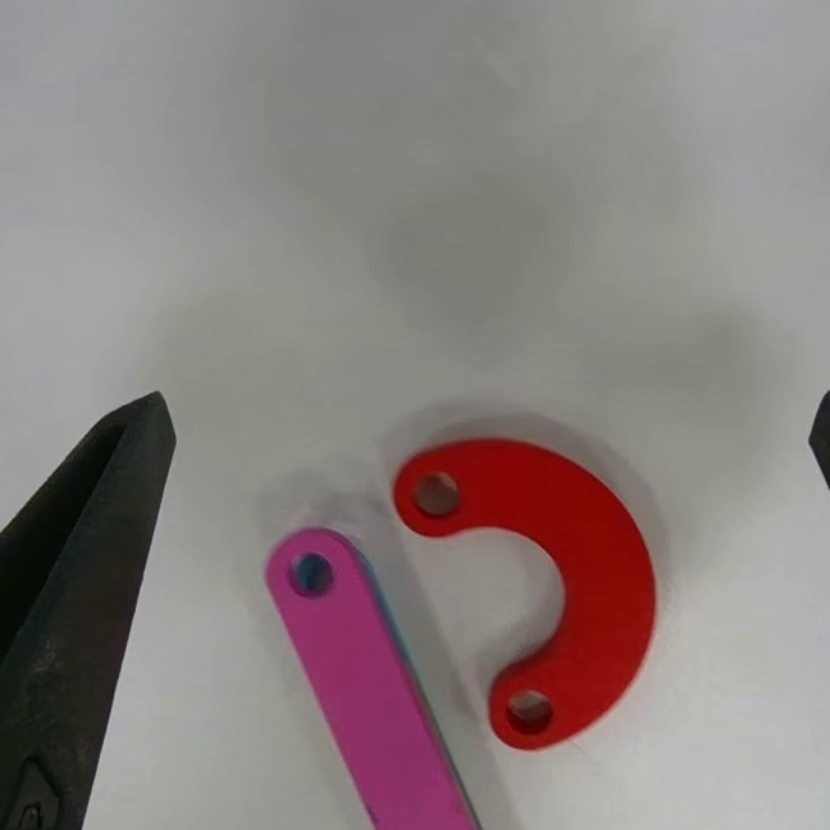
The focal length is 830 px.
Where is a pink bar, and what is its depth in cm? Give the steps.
Position in the image: (350, 655)
Edge pixels: (337, 742), (423, 704)
Span in pixels = sqrt((423 - 337)^2 + (742 - 704)^2) = 94 px
Physical span: about 2.0 cm
Depth = focal length * physical span / span in pixels = 830 * 2.0 / 94 = 17.7 cm
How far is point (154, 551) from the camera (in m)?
0.18
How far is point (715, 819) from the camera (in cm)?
18.1
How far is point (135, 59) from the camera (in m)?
0.17
